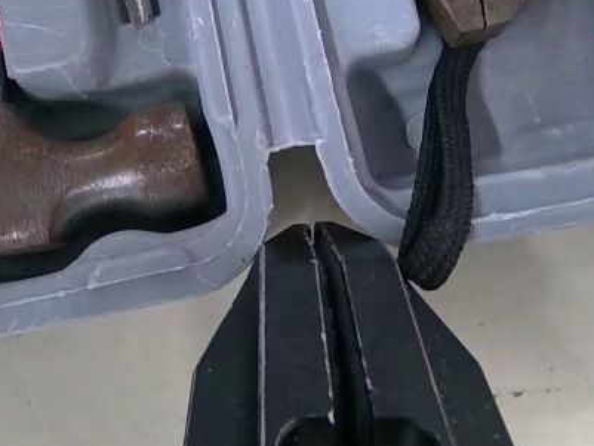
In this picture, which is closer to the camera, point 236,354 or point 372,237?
point 236,354

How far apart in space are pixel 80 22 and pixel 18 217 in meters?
0.03

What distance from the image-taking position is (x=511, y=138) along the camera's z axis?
0.10m

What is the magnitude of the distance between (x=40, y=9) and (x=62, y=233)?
0.125 ft

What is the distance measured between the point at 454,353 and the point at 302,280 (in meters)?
0.02

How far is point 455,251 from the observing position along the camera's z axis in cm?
8.5

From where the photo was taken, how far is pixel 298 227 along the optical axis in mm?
96

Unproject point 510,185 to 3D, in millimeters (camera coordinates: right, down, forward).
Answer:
(32, -6, 89)

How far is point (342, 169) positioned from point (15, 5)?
0.06 metres

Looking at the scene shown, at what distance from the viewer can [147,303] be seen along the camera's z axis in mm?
88

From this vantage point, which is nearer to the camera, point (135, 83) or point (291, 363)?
point (291, 363)

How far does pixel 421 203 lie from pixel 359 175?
1.0cm

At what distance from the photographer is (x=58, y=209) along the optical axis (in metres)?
0.09

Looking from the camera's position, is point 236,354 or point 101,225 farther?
point 101,225

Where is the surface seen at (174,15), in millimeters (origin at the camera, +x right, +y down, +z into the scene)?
(-21, -35, 95)

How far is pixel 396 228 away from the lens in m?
0.09

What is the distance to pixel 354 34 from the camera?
91mm

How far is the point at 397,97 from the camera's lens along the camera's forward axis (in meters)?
0.10

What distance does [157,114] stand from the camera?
92 millimetres

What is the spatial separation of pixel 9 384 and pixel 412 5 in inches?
3.89

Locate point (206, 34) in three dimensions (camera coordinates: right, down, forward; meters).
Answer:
(-0.014, -0.029, 0.089)
